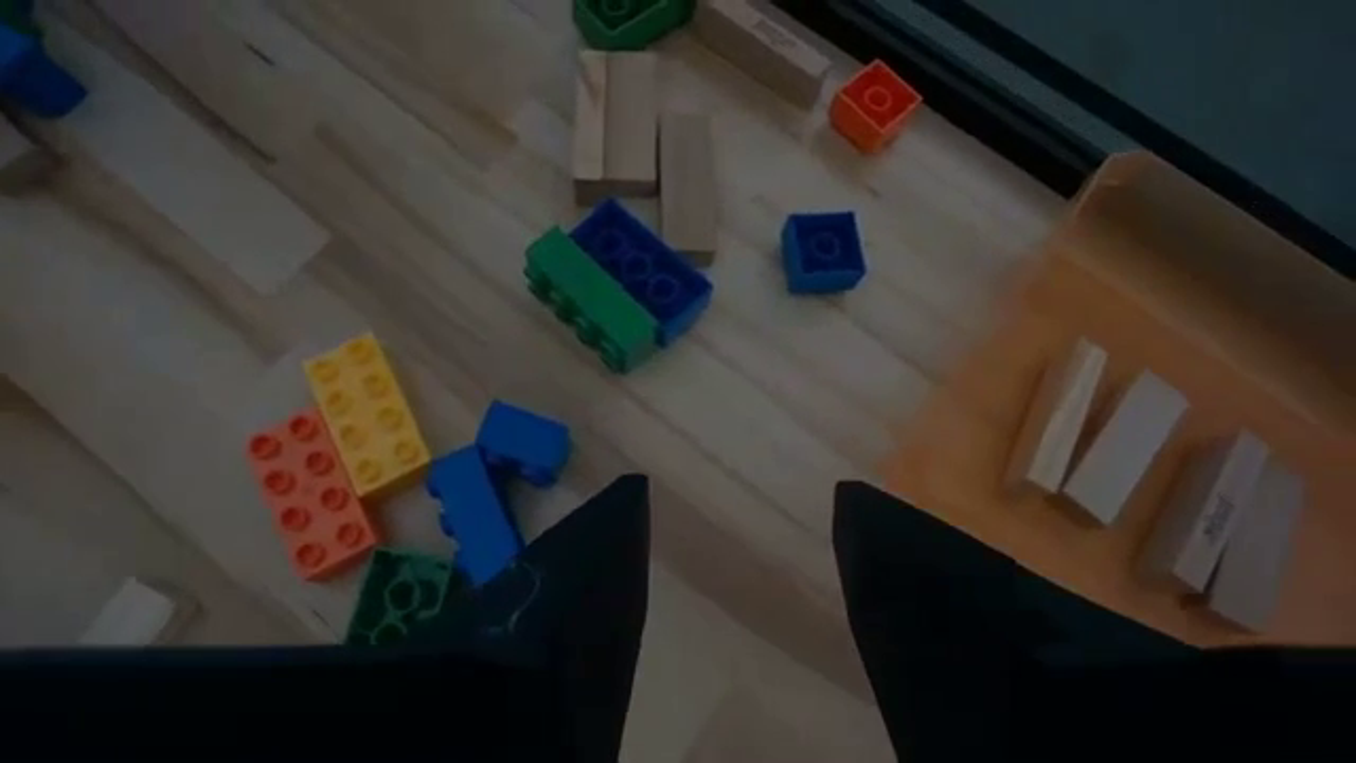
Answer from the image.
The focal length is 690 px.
**If the long wooden block at <1151, 405> is pushed straight away from the green brick at <573, 285>, which way does the long wooden block at <1151, 405> slide in the image, right or left?**
right

**The long wooden block at <1151, 405> sits toward which compass direction, west or east, if this photo was taken with the camera level and looking north?**
east

**After a 90-degree counterclockwise rotation of the image, is the green brick at <573, 285> positioned above or below the small blue block at <821, 240>?**
below

**If a robot wrongly reported which side of the small blue block at <821, 240> the yellow brick at <365, 410> is on, what did it report, left or right?**
right

**If the left half of the photo were blacked out, could you still see the yellow brick at <365, 410>?**
no

